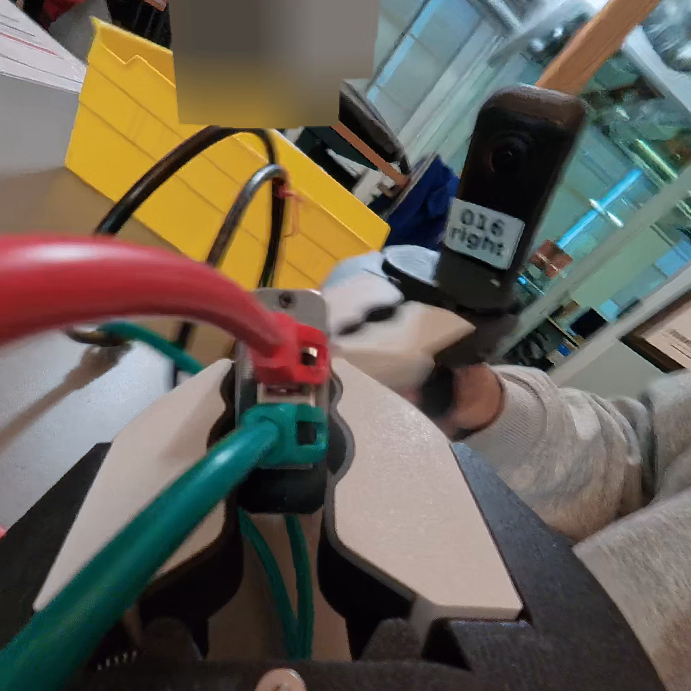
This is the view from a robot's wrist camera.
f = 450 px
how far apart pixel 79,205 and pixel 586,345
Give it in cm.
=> 333.4 centimeters
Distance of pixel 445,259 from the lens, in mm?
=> 269 millimeters
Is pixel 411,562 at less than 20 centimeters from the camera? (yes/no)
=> yes
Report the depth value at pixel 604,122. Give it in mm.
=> 5488 millimeters
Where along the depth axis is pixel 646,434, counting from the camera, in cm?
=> 38.0 centimeters
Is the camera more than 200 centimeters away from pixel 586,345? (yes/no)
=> yes
